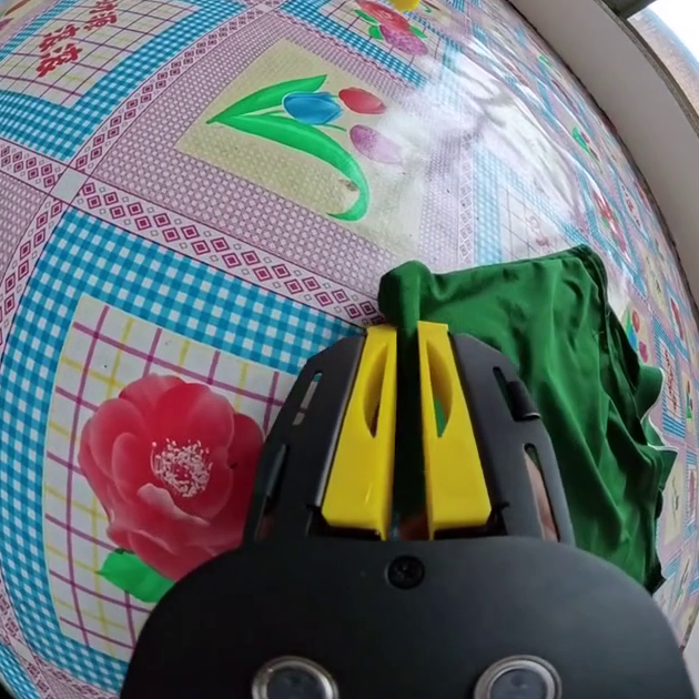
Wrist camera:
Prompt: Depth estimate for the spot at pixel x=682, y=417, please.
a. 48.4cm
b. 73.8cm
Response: a

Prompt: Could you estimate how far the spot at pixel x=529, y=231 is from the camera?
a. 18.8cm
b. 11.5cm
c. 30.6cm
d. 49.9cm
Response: c

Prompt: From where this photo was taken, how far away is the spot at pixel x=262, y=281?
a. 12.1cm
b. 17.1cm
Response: b

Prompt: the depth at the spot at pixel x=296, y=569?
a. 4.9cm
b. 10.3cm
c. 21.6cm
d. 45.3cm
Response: a

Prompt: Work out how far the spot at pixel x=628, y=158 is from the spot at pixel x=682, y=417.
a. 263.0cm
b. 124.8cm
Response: b

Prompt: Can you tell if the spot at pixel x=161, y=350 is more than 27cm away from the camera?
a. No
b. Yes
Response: a

